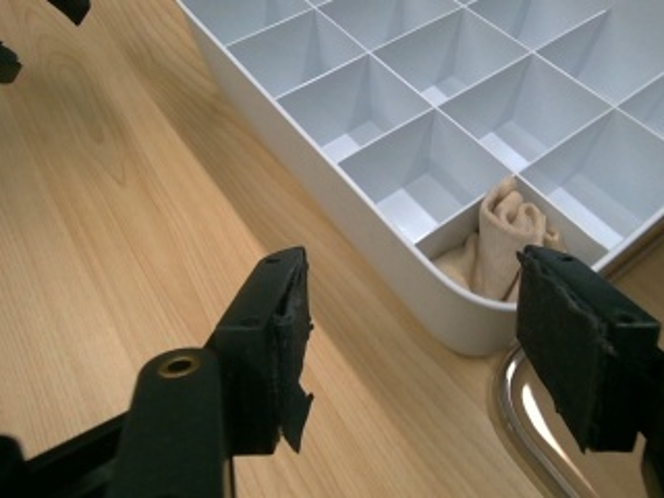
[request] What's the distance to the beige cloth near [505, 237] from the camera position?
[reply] About 7.4 inches.
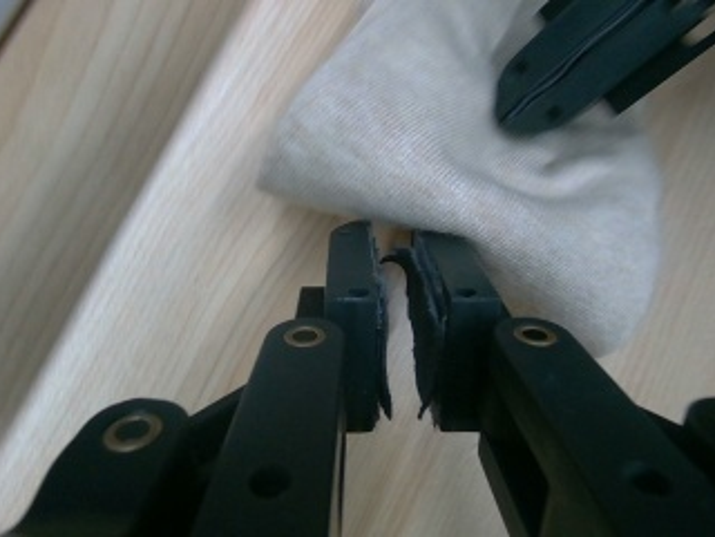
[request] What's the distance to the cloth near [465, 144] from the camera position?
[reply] About 3.8 inches.
